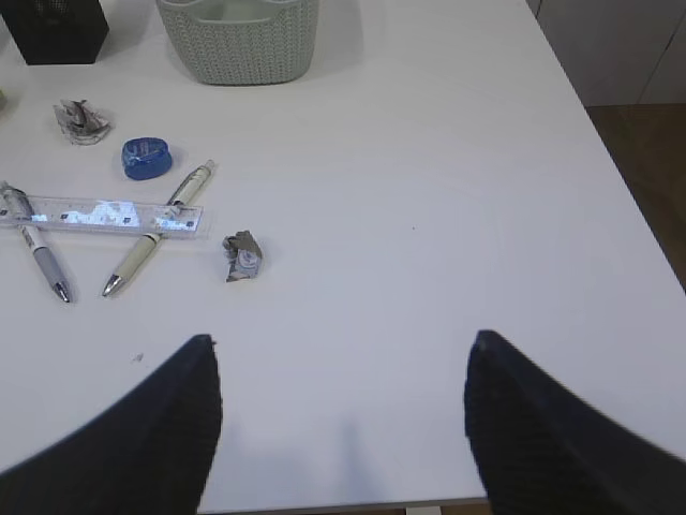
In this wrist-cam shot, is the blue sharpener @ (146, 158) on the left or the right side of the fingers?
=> left
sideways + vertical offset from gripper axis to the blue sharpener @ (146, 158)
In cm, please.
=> 15.8 to the left, 5.2 down
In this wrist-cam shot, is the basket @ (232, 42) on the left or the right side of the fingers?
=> left
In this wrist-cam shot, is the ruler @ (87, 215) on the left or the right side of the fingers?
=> left
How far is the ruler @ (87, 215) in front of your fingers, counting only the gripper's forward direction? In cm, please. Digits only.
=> 29.2
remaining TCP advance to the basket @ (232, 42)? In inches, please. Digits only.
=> 16.8
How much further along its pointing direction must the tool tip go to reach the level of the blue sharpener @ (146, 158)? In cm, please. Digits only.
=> 34.2
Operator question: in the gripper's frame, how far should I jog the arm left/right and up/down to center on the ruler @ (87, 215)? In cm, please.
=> 19.3 to the left, 8.3 down
